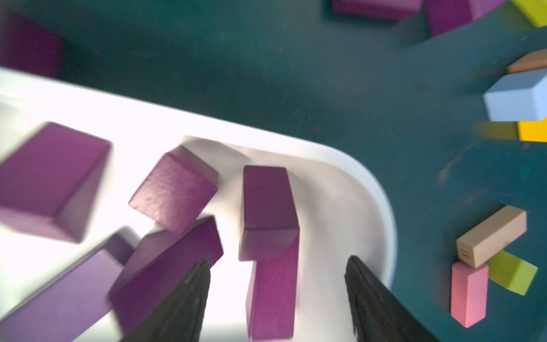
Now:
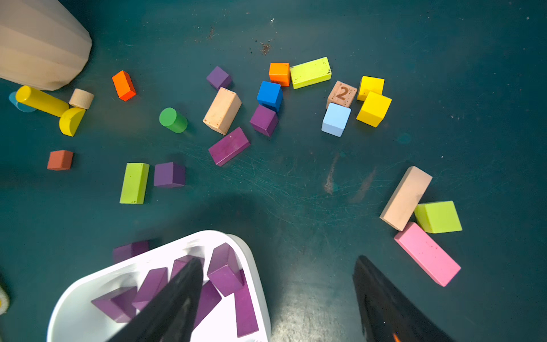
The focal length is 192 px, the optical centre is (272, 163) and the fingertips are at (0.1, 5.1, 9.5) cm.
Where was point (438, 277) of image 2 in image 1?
[468, 319]
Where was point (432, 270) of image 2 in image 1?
[469, 312]
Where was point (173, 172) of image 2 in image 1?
out of view
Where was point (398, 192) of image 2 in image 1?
[499, 229]
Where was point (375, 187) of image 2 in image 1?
[474, 206]
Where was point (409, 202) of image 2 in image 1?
[498, 245]
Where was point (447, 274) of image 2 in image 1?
[474, 319]
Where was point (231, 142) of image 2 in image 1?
out of view
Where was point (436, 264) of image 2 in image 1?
[474, 309]
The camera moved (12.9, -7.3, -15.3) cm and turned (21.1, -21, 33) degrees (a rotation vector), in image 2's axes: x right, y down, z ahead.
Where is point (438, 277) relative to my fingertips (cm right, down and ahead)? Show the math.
In image 1: (468, 319)
Lens distortion: small
Without the rotation = (468, 319) rotated by (-21.1, 21, -33) degrees = (1347, 343)
Shift in x = 1347 - 438 = 909 px
Pixels from centre = 1347 - 272 = 1075 px
Depth = (focal length * move right - pixels from centre * move ahead) / shift = (192 * 12.9 - 1075 * (-15.3)) / 909 = (2476.8 - (-16447.5)) / 909 = 18924.3 / 909 = 20.8 cm
Right of the camera ≈ 18.0 cm
Down from the camera ≈ 11.6 cm
From the fingertips = (right, down, depth) - fingertips = (18.0, 11.6, 20.8) - (0.1, 5.1, 9.5) = (17.9, 6.5, 11.3) cm
If I closed now, would that point be between the fingertips? no
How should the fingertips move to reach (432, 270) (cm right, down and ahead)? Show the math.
In image 1: (469, 312)
Lens distortion: small
Without the rotation = (469, 312) rotated by (-21.1, 21, -33) degrees = (1287, 314)
Shift in x = 1287 - 432 = 855 px
Pixels from centre = 1287 - 272 = 1015 px
Depth = (focal length * move right - pixels from centre * move ahead) / shift = (192 * 12.9 - 1015 * (-15.3)) / 855 = (2476.8 - (-15529.5)) / 855 = 18006.3 / 855 = 21.1 cm
Right of the camera ≈ 17.6 cm
Down from the camera ≈ 11.1 cm
From the fingertips = (right, down, depth) - fingertips = (17.6, 11.1, 21.1) - (0.1, 5.1, 9.5) = (17.5, 6.0, 11.6) cm
If I closed now, would that point be between the fingertips? no
